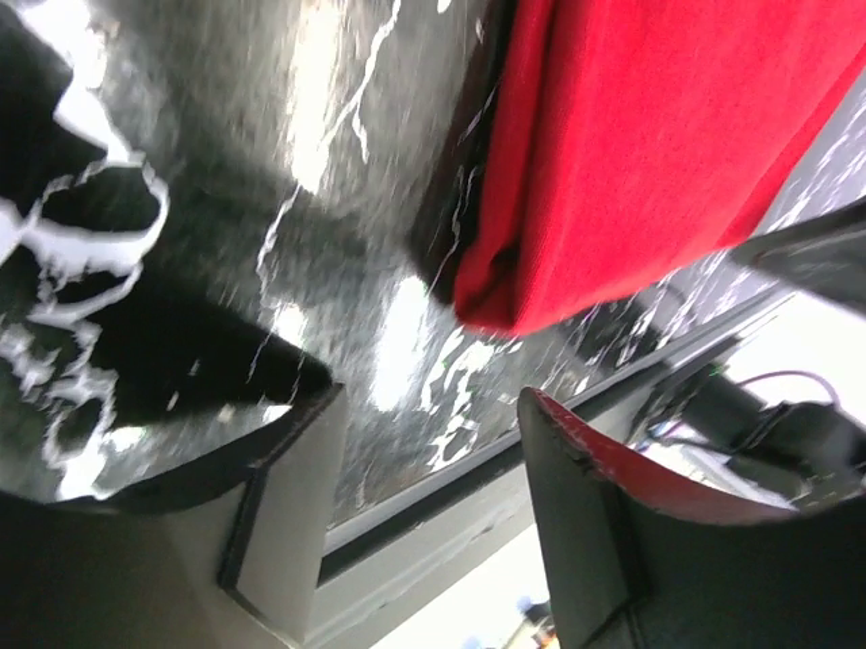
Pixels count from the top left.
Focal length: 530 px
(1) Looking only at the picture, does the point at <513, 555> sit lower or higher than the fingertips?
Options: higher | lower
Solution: lower
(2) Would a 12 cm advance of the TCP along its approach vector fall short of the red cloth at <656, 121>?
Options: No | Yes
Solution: No
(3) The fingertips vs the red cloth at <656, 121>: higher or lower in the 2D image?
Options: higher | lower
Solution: lower
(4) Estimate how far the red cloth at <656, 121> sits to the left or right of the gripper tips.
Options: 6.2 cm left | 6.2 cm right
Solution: 6.2 cm right
